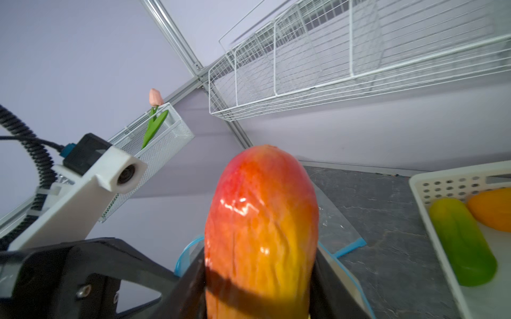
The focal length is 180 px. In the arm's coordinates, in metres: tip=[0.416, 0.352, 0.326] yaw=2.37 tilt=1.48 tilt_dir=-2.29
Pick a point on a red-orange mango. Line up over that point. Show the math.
Red-orange mango: at (263, 215)
Going straight down, the gripper lands at: (257, 257)
Offset right in the picture: about 0.023 m
Offset up in the picture: about -0.009 m, after correcting for the viewing angle (in raw pixels, the point is above the landing spot)
Picture right, in the arm's axes = (cos(yaw), sin(yaw)) = (cos(2.37), sin(2.37)) = (-0.717, 0.697)
Picture up, in the arm's axes = (-sin(yaw), cos(yaw)) = (-0.697, -0.717)
Move = offset right * picture right + offset up * picture up = 0.023 * (-0.717, 0.697) + (-0.009) * (-0.697, -0.717) = (-0.010, 0.022) m
Target = tip + move = (0.416, 0.352) + (-0.010, 0.022) = (0.406, 0.374) m
Length of the move = sqrt((-0.010)^2 + 0.022^2) = 0.024 m
Lined up before moving (within 0.02 m)? 0.024 >= 0.02, so no
